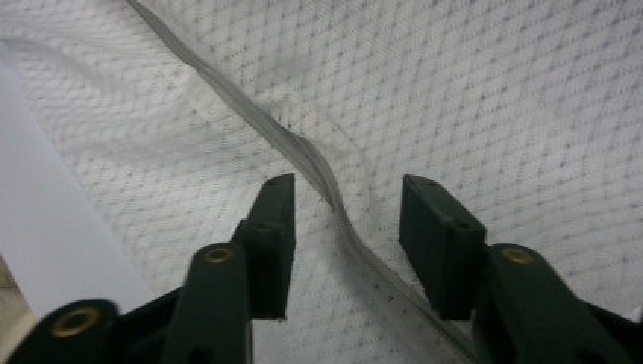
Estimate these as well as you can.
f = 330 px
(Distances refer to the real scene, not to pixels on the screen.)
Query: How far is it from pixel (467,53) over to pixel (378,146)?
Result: 54 mm
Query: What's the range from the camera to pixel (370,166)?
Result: 141 mm
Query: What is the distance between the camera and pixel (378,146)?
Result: 145 mm
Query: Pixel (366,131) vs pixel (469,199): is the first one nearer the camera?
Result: Nope
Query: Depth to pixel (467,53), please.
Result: 139 mm
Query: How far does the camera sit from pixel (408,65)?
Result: 143 mm
